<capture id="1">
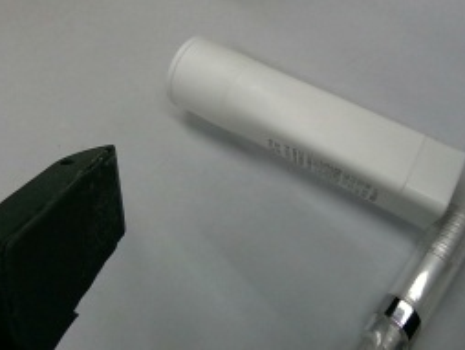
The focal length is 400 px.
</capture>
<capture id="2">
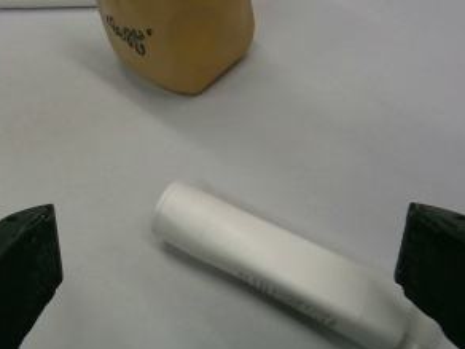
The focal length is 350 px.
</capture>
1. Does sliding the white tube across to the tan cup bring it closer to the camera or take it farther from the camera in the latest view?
farther
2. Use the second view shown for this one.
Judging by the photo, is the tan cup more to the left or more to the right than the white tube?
left
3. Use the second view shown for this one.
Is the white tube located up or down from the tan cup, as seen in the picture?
down
